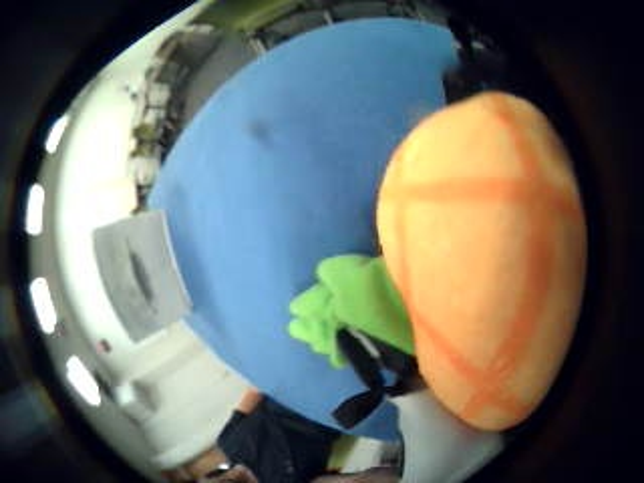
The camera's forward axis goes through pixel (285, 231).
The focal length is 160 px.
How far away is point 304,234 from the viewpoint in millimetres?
83

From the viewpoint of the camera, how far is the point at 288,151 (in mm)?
78

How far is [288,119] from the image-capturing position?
74 mm

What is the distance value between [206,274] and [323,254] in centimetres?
16.2

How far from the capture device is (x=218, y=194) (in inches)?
4.98

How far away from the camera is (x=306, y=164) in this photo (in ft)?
0.242

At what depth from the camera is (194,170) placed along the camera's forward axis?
15.1cm

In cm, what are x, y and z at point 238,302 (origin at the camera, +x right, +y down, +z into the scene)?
(-4.8, 7.2, 14.4)

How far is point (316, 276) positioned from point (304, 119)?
0.084m

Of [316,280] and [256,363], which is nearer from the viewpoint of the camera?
[316,280]

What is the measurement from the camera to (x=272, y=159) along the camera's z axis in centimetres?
8.6

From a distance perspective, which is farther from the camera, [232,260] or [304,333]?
[232,260]

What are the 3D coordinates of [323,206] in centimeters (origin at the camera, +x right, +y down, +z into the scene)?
(1.8, -1.2, 7.4)

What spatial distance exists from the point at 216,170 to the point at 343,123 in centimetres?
10.7

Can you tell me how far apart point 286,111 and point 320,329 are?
0.408ft

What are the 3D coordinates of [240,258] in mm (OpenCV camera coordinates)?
(-38, 22, 124)

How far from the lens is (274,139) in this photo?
3.23 inches

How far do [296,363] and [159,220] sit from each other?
0.312 meters

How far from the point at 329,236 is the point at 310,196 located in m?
0.022

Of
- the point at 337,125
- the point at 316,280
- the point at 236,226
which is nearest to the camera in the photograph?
the point at 337,125

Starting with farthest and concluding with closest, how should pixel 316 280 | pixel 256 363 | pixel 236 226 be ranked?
pixel 256 363, pixel 236 226, pixel 316 280

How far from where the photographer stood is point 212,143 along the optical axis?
12.1 centimetres

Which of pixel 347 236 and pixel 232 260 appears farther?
pixel 232 260
